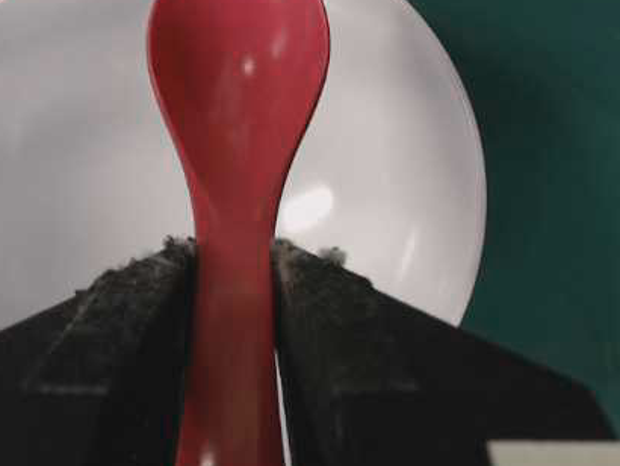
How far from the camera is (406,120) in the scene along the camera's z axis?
0.278m

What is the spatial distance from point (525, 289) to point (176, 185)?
11.1cm

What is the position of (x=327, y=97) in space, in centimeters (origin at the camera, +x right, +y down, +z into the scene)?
(0.5, -4.1, 29.6)

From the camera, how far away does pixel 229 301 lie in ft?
0.521

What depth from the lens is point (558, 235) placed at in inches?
12.04

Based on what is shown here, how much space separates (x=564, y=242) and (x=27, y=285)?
6.35 inches

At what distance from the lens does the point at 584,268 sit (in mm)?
304

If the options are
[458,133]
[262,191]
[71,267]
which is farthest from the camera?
[71,267]

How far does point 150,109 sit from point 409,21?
3.43 inches

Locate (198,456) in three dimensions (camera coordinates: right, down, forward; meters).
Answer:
(-0.017, 0.034, 0.150)

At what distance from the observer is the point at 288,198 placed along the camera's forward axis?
300 mm

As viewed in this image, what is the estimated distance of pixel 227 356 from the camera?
155mm

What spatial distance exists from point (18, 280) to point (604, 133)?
0.182 m

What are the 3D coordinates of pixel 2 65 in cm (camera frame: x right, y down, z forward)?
(-8.6, -4.7, 27.1)

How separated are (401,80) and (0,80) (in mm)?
112

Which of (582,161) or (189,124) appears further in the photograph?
(582,161)

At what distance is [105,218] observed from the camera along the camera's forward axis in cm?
29.7

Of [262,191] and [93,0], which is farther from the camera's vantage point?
[93,0]

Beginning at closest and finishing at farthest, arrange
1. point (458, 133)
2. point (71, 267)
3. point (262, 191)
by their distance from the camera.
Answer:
point (262, 191) < point (458, 133) < point (71, 267)

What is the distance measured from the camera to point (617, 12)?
1.033ft

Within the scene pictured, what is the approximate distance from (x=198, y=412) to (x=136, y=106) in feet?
0.537

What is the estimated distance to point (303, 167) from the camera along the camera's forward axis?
0.301 m

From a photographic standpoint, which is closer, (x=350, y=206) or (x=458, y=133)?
(x=458, y=133)
